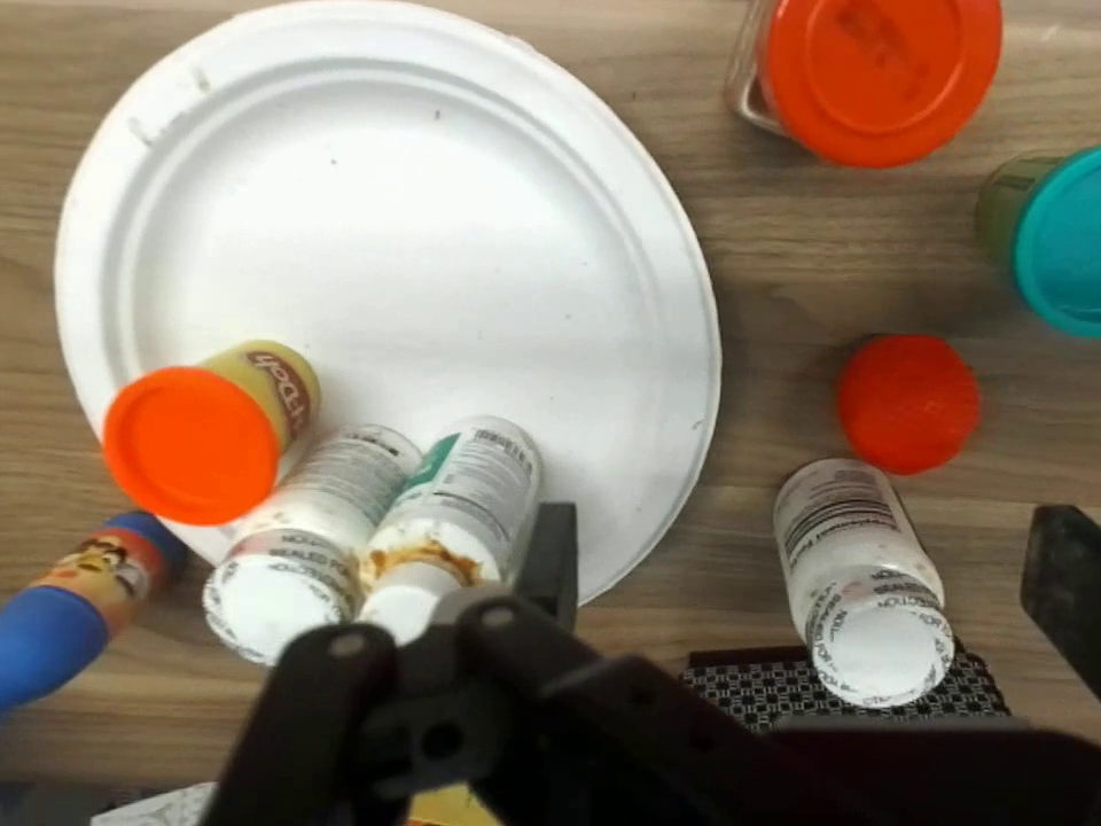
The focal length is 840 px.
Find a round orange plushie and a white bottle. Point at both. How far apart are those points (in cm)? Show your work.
Round orange plushie: pixel (910, 404), depth ~ 25.3 cm
White bottle: pixel (854, 539), depth ~ 24.9 cm
Offset across the image ~ 4.4 cm
Depth offset = 25.3 - 24.9 = 0.4 cm
Straight-line distance = sqrt(offset across the image**2 + depth offset**2) = sqrt(4.4**2 + 0.4**2) = 4.4 cm
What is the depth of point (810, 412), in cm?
29.8
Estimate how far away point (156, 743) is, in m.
0.373
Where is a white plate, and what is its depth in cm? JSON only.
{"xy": [424, 252], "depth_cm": 28.1}
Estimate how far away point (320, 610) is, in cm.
23.7
